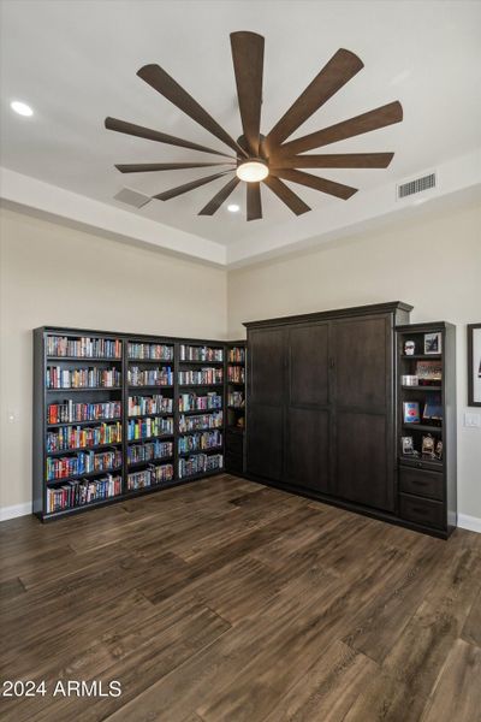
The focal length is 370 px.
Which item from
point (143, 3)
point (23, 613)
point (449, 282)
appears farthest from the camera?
point (449, 282)

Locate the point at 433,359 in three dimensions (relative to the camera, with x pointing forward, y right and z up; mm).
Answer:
(3623, 1889, 18)

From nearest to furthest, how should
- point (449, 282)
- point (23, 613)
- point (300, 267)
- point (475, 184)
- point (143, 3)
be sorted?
point (143, 3)
point (23, 613)
point (475, 184)
point (449, 282)
point (300, 267)

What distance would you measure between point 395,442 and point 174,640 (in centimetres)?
260

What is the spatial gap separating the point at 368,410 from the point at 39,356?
3.51 m

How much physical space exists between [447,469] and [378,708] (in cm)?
222

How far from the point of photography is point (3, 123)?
9.26ft

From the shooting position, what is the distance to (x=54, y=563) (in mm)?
2939

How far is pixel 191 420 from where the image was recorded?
5.20 meters

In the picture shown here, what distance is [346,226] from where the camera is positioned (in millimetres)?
4082

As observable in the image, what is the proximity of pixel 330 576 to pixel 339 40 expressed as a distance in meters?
3.54

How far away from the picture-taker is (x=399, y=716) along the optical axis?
5.52 feet

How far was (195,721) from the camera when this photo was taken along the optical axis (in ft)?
5.38

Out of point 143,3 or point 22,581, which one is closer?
point 143,3

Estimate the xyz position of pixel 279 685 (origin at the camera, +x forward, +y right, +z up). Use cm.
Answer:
(183, 19, -161)

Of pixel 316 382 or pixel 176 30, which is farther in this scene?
pixel 316 382

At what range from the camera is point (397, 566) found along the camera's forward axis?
2.89 m

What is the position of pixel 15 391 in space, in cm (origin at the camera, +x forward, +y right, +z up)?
(391, -238, -32)

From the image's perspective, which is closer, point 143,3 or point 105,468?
point 143,3

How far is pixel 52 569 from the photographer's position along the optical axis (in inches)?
112

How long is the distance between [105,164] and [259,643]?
3.85 m

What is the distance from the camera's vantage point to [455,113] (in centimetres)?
275

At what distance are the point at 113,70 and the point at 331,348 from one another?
123 inches
